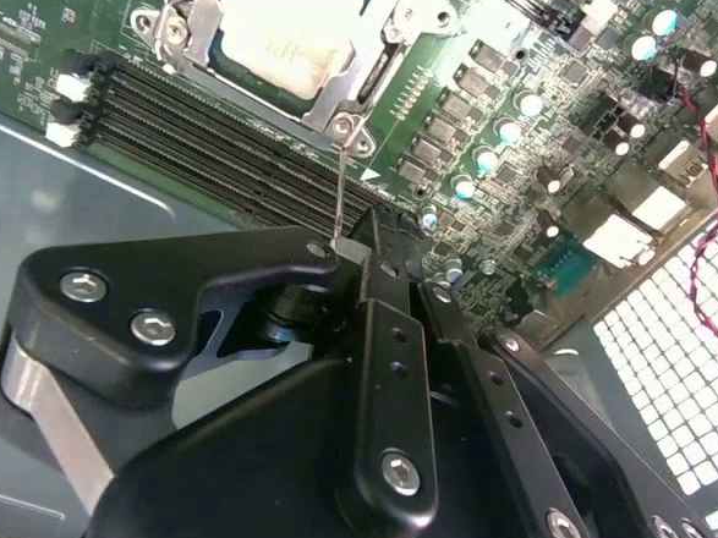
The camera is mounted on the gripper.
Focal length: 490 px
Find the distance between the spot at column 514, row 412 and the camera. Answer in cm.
~8.6cm

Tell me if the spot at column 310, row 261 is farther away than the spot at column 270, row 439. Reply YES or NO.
YES

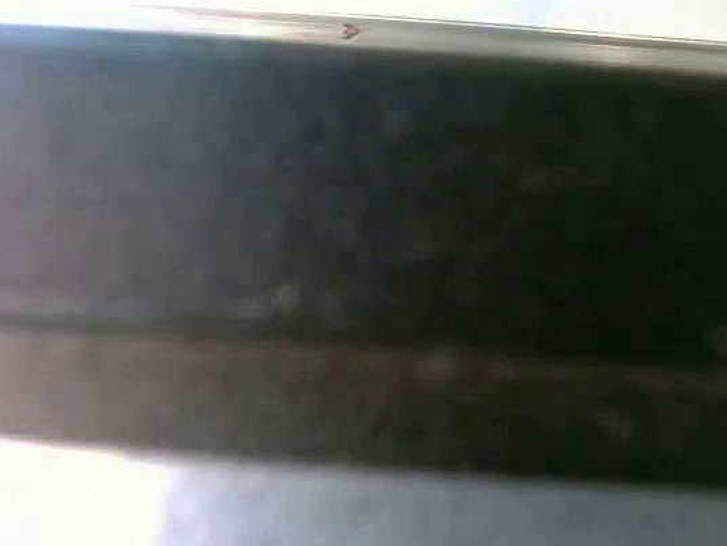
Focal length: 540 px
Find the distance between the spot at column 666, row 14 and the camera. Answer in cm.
~18.3cm

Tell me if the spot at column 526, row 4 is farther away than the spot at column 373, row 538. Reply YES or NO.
YES

